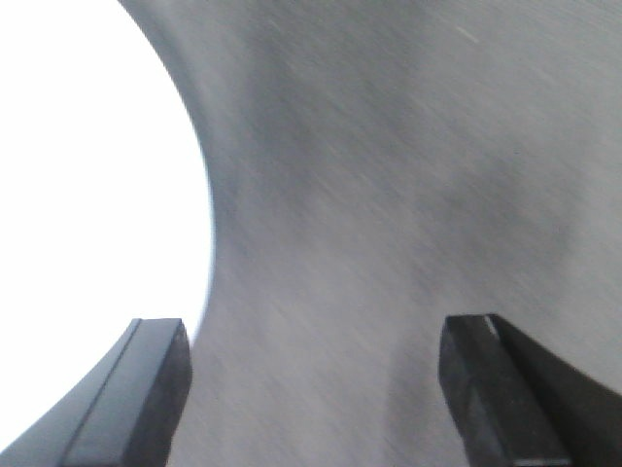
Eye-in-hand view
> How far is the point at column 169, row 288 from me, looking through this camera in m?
About 0.158m
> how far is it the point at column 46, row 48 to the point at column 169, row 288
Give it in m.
About 0.084m
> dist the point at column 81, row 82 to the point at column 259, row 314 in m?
About 0.096m
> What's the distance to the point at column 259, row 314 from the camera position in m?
About 0.172m
